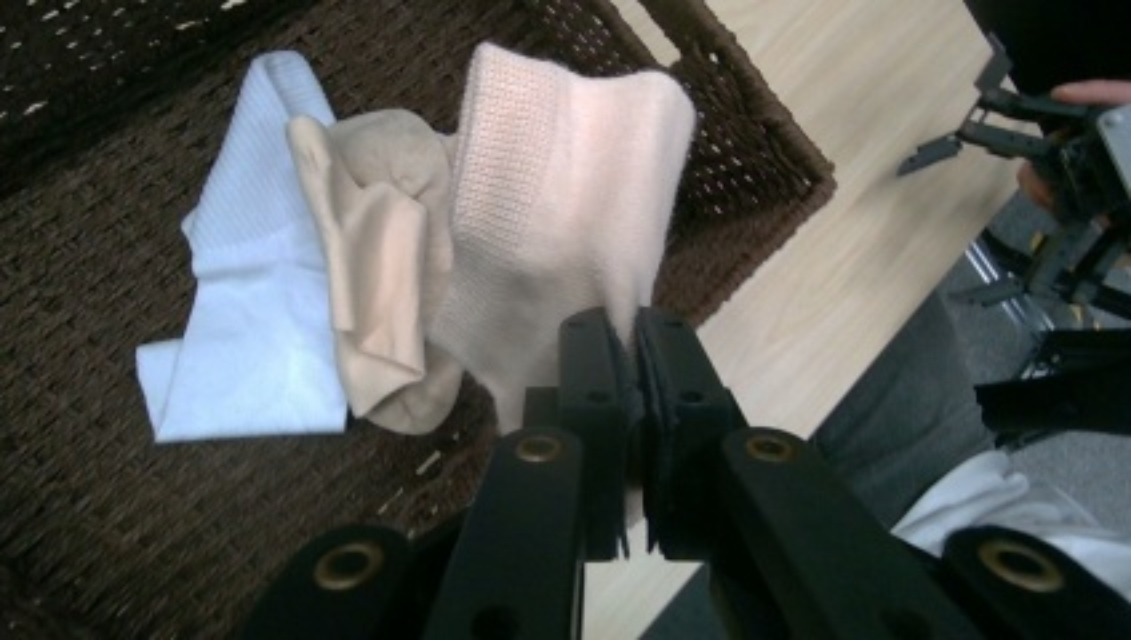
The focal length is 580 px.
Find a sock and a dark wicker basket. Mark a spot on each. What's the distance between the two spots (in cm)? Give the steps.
Sock: pixel (238, 380), depth ≈ 27.8 cm
Dark wicker basket: pixel (150, 532), depth ≈ 27.2 cm
Difference across the image ≈ 8.2 cm
Depth difference = 27.8 - 27.2 = 0.6 cm
Straight-line distance = sqrt(difference across the image^2 + depth difference^2) = sqrt(8.2^2 + 0.6^2) = 8.2 cm
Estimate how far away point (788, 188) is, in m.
0.28
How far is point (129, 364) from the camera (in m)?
0.27
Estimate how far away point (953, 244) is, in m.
0.45
